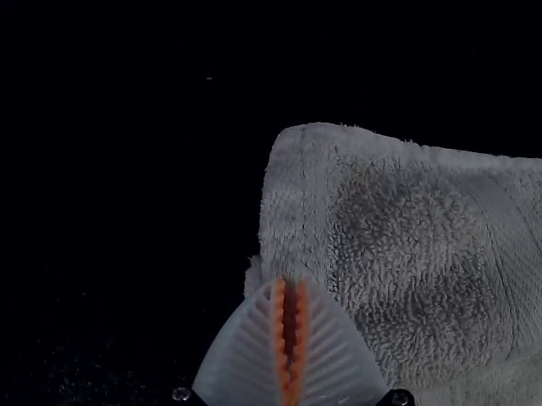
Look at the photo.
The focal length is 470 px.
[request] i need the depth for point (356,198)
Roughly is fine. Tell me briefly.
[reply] Estimated at 16cm.
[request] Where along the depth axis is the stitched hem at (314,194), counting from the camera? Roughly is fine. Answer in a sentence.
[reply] It's roughly 15cm from the lens.
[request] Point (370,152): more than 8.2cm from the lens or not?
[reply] Yes
